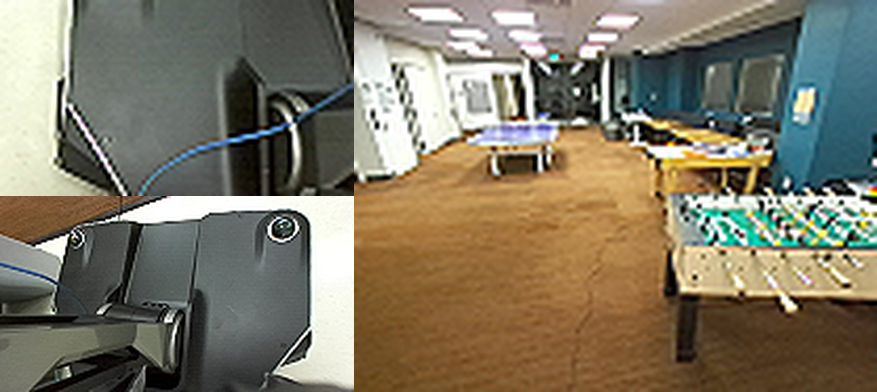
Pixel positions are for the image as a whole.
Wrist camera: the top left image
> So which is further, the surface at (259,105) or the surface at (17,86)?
surface at (17,86)
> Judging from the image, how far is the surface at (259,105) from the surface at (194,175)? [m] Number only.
0.112
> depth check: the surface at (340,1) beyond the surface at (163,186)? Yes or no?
Yes.
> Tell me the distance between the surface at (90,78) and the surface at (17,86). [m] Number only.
0.326
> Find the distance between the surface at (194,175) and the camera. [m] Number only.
0.418
